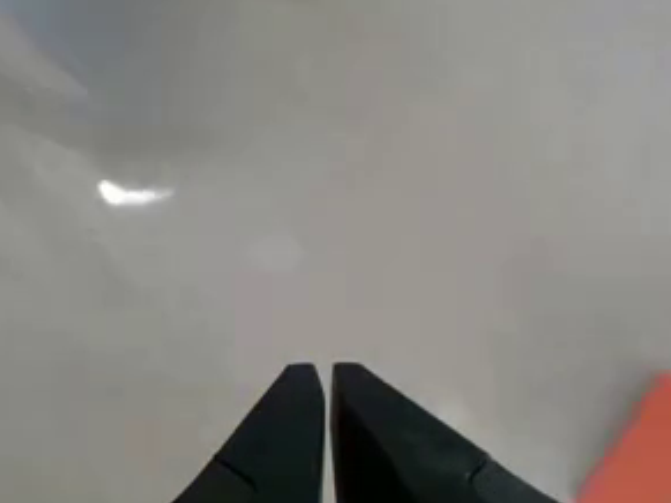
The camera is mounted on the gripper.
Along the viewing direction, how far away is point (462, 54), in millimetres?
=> Its depth is about 356 mm.
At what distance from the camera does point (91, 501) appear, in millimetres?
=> 374 mm.
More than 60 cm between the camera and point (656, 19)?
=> no
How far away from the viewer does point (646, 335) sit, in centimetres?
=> 31.0 cm, roughly.
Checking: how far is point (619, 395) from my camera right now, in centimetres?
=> It's 30.9 cm away.
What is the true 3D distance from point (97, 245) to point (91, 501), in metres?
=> I get 0.135 m.
